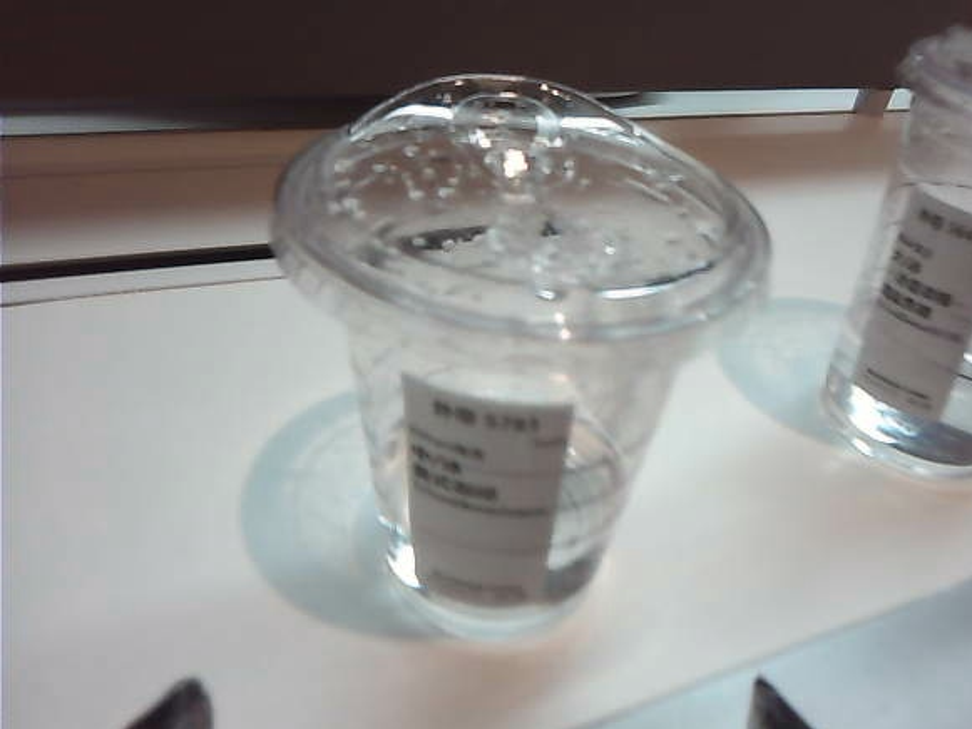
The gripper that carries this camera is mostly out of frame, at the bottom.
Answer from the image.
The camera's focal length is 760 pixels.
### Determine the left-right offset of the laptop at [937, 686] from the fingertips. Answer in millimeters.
right: 100

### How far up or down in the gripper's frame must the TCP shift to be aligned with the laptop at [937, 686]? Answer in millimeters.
down: 67

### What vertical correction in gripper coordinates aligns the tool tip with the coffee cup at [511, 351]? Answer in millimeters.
up: 23

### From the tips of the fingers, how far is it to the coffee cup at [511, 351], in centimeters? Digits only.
6.0

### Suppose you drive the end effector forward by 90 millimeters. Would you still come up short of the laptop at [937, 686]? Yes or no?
no

